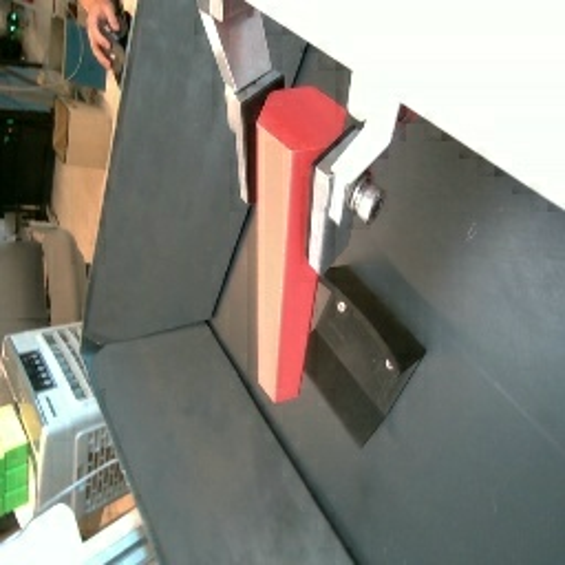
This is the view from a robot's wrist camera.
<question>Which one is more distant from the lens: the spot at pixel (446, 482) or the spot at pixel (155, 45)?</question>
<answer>the spot at pixel (155, 45)</answer>
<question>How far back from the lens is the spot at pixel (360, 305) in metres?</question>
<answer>approx. 0.369 meters</answer>
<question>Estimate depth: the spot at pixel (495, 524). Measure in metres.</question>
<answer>approx. 0.336 meters</answer>
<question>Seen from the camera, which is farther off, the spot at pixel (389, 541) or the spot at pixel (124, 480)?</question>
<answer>the spot at pixel (124, 480)</answer>
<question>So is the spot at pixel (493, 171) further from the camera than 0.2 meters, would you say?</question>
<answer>yep</answer>
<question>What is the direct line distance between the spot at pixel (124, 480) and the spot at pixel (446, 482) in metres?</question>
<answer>approx. 1.180 meters</answer>
